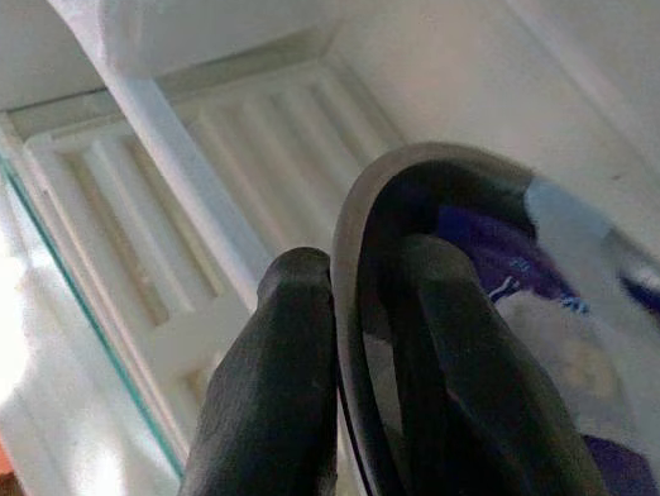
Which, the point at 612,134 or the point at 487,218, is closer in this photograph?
the point at 487,218

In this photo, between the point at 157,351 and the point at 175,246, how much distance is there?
5.6cm

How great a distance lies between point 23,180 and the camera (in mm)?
255

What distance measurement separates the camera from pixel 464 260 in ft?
0.278

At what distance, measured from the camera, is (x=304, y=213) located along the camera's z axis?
31.3 centimetres

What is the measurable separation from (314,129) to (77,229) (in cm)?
16.7

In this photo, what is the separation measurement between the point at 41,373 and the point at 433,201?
16.65 inches

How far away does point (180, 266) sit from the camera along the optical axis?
0.265m

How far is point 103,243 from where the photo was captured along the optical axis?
0.255 m

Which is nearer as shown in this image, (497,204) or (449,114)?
(497,204)

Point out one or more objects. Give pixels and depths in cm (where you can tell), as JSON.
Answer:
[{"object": "bowl", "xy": [520, 314], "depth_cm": 12.3}, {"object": "glass shelf", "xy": [79, 300]}]

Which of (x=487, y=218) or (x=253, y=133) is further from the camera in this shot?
(x=253, y=133)

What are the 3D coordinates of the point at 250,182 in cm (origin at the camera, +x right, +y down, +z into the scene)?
(-4.9, -4.0, 30.7)

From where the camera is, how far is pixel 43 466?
404 millimetres

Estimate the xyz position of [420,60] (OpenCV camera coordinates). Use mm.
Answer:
(58, -122, 327)

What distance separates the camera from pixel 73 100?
0.931 feet

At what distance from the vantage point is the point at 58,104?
28.0 cm

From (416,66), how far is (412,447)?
0.304m
